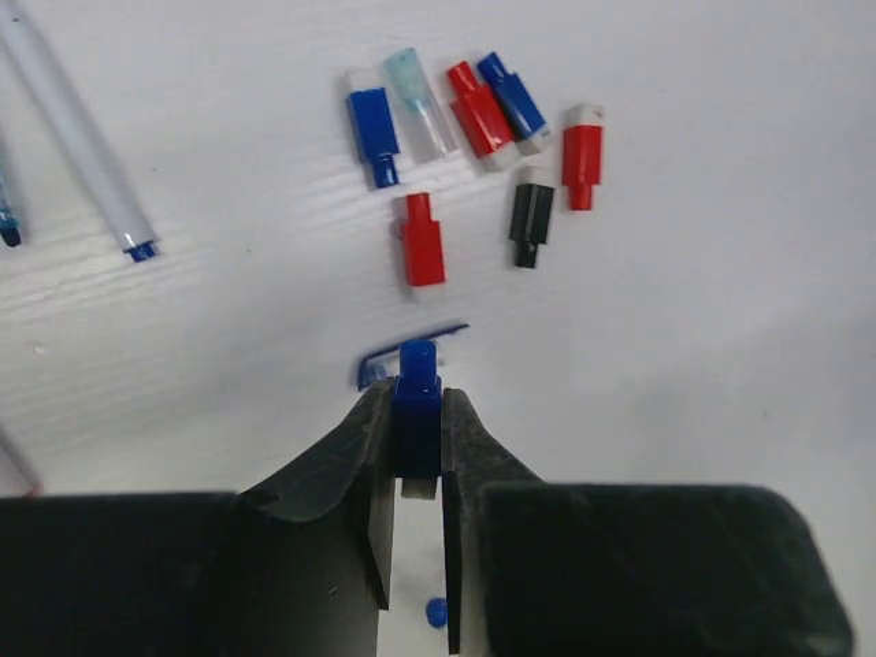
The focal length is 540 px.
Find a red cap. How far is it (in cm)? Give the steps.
Location: (420, 233)
Edges: (416, 195), (427, 283)
Span in pixels = √((427 - 416)² + (283 - 195)²) = 89 px
Real span ≈ 3.2 cm
Depth = focal length · real span / span in pixels = 540 · 3.2 / 89 = 19.4 cm
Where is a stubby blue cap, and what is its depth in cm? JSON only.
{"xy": [141, 252], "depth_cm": 17.1}
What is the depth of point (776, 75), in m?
0.257
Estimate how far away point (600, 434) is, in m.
0.256
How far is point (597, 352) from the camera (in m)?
0.247
